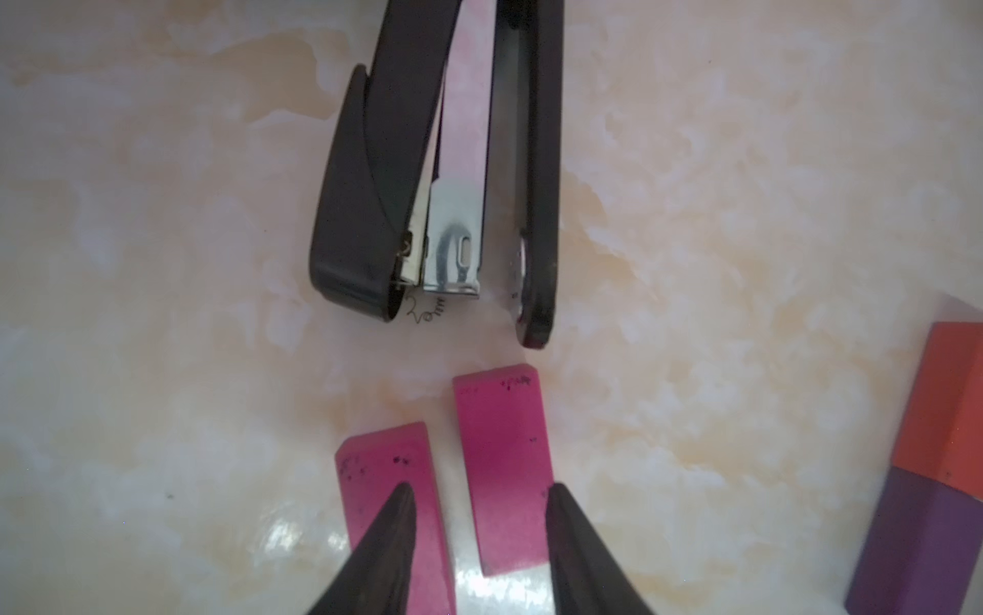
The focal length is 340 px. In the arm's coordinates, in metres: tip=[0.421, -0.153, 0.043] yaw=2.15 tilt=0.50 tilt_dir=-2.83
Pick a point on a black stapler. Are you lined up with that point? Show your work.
Black stapler: pixel (436, 160)
Where the gripper would land: (473, 471)
Offset right in the image: about -0.011 m
Offset up in the image: about 0.091 m
Image right, in the arm's axes = (cos(yaw), sin(yaw)) = (cos(2.15), sin(2.15)) = (-0.547, 0.837)
Image up, in the arm's axes = (-sin(yaw), cos(yaw)) = (-0.837, -0.547)
Move = offset right * image right + offset up * image up = -0.011 * (-0.547, 0.837) + 0.091 * (-0.837, -0.547) = (-0.070, -0.059) m
New position = tip + move = (0.421, -0.153) + (-0.070, -0.059) = (0.351, -0.212) m
Length of the move = sqrt((-0.070)^2 + (-0.059)^2) = 0.092 m
Lined up (within 0.02 m)? 0.092 >= 0.02, so no
